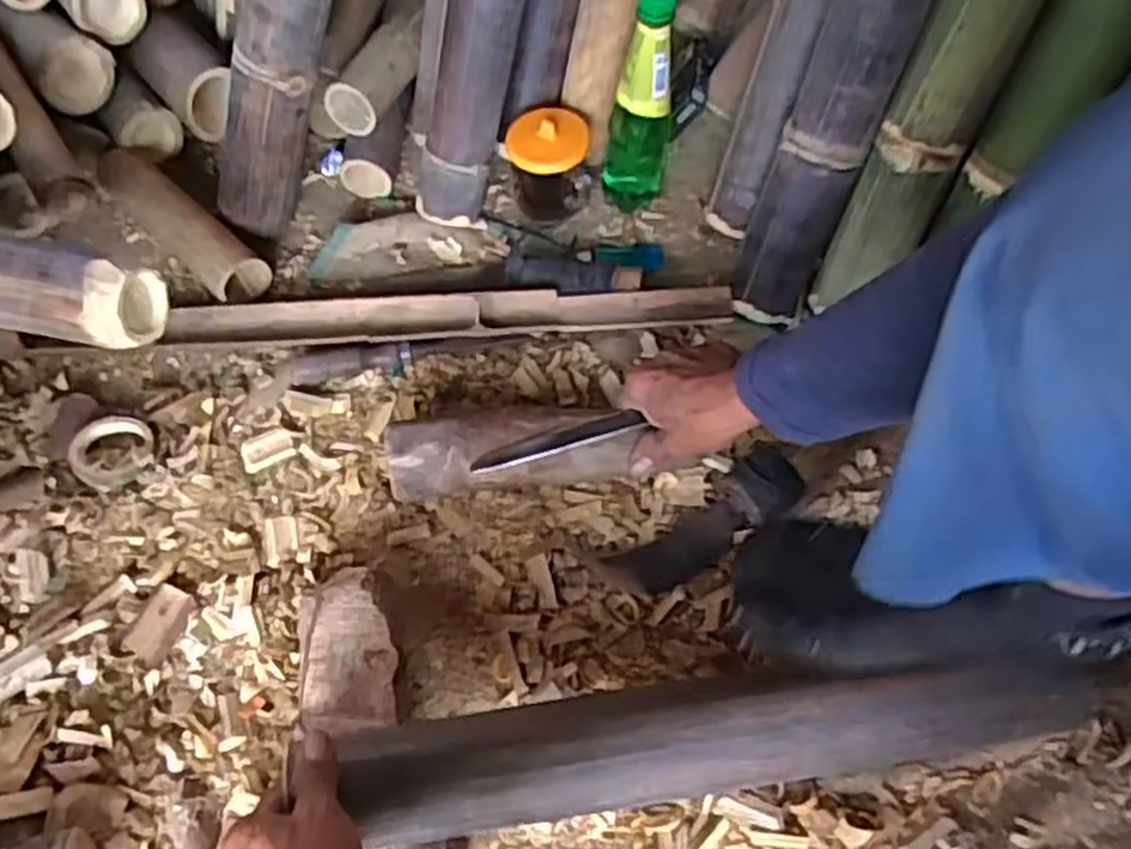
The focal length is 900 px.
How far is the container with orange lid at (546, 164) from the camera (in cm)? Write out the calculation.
Opposite edges: (546, 104), (546, 222)
True size ~ 11.5 cm
Size in pixels = 222 - 104 = 118 px
Depth = focal length * true size / size in pixels = 900 * 11.5 / 118 = 87.7 cm
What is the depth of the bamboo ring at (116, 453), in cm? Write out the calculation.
Opposite edges: (67, 453), (155, 453)
True size ~ 7.9 cm
Size in pixels = 155 - 67 = 88 px
Depth = focal length * true size / size in pixels = 900 * 7.9 / 88 = 80.8 cm
